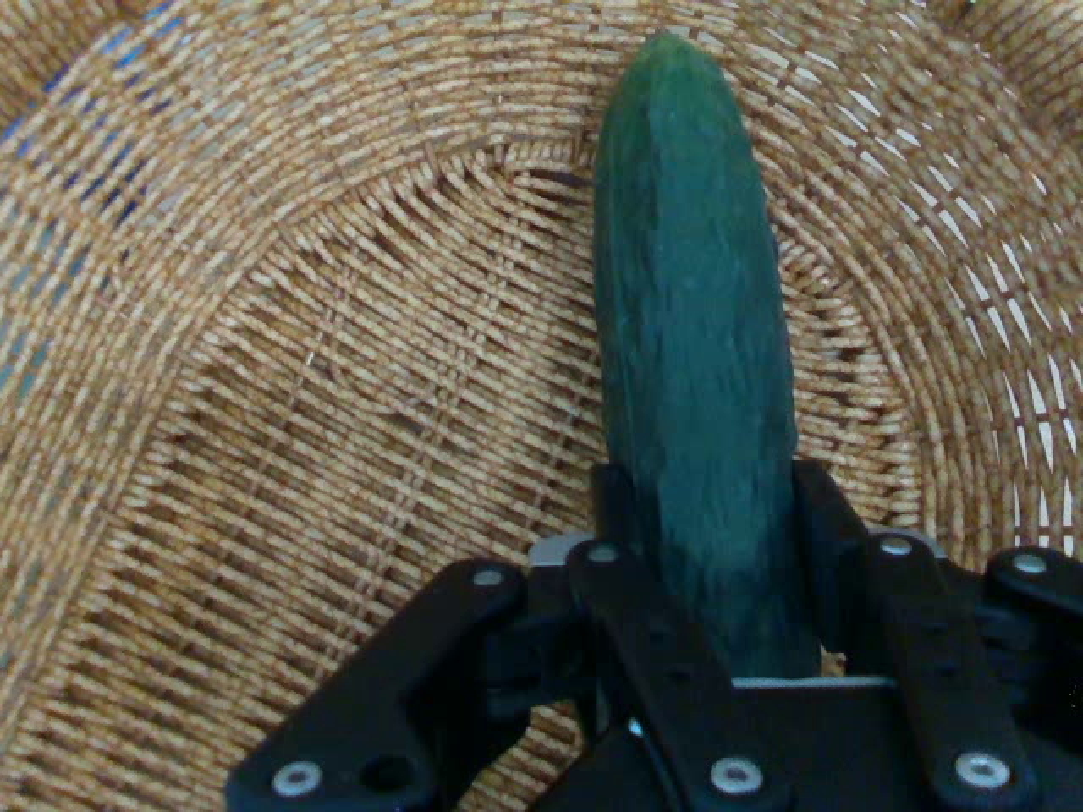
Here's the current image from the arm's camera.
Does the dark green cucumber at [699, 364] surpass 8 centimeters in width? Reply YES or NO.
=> NO
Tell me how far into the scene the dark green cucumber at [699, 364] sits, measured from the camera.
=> approximately 18.1 centimeters
